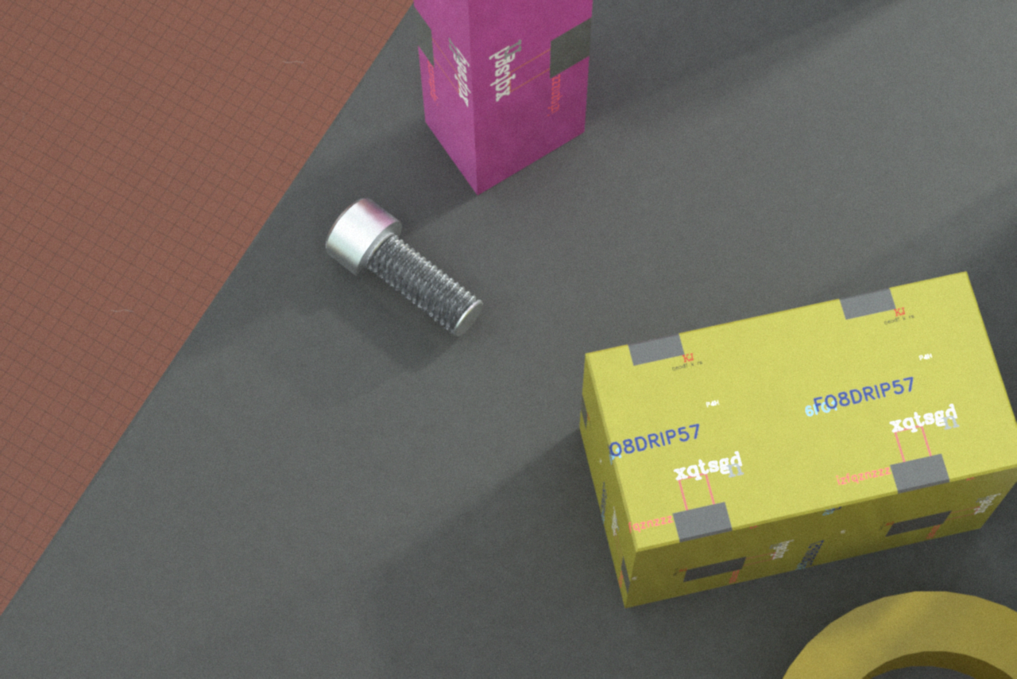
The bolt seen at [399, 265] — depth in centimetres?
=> 73.5 cm
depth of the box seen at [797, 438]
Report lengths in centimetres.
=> 65.1 cm
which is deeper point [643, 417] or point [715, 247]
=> point [715, 247]
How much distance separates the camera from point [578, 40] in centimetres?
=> 70.2 cm
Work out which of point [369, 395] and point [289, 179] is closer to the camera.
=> point [369, 395]
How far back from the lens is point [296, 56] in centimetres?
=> 154.1 cm
